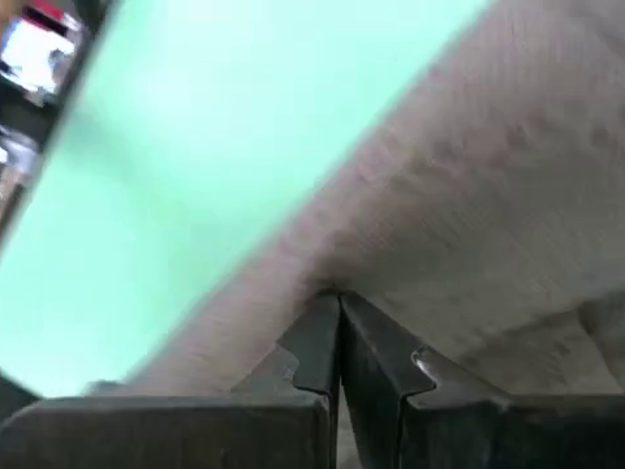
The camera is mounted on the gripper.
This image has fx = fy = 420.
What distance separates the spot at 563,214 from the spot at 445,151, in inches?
Close to 1.5 in.
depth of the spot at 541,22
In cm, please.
It's 10.2 cm away.
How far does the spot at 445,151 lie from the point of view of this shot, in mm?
111 mm, roughly.
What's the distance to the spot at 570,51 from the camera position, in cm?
About 10.2 cm.
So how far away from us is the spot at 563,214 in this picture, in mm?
It's roughly 116 mm from the lens.
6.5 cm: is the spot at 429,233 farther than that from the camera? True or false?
True
